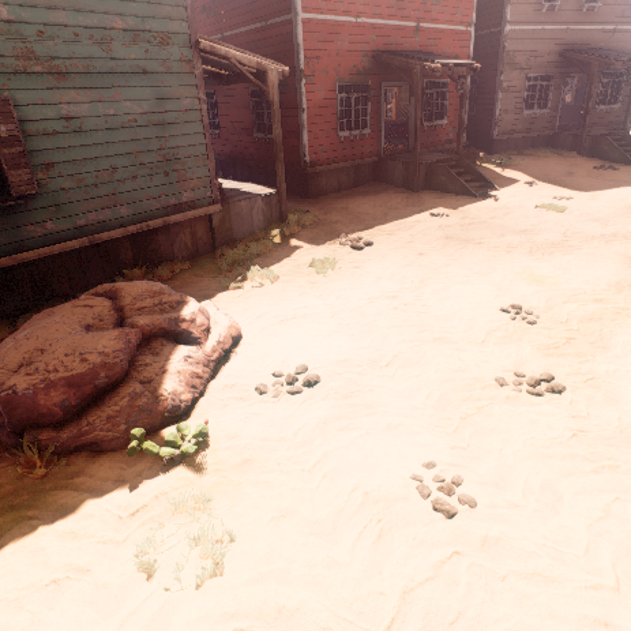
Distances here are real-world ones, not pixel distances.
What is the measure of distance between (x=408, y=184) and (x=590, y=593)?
12479 mm

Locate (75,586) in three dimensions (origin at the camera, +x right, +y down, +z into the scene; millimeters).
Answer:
(-1482, 1660, 2896)

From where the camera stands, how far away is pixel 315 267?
8.21 meters

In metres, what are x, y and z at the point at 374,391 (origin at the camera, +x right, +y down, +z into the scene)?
(0.66, 0.83, 4.97)

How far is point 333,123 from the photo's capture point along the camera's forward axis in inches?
503

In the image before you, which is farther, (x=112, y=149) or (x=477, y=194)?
(x=477, y=194)

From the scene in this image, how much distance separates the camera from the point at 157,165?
7936mm

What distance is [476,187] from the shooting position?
1345 cm

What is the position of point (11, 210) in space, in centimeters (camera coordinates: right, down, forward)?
(-457, -160, 650)

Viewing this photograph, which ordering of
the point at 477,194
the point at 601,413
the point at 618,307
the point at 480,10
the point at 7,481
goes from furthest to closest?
the point at 480,10 → the point at 477,194 → the point at 618,307 → the point at 601,413 → the point at 7,481

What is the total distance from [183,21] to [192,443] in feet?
24.5

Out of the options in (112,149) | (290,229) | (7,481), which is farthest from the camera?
(290,229)

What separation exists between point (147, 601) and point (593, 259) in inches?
330

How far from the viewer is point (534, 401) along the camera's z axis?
15.2 feet

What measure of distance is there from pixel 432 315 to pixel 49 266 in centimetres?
626

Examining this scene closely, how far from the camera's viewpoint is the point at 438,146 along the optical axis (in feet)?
52.1

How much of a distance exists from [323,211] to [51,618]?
409 inches

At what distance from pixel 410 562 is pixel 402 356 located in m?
2.96

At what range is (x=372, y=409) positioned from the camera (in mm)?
4632

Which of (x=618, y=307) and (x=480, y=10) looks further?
(x=480, y=10)

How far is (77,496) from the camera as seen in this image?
11.9 feet

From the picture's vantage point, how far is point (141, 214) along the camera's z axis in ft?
26.3

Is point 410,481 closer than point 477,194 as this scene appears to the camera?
Yes
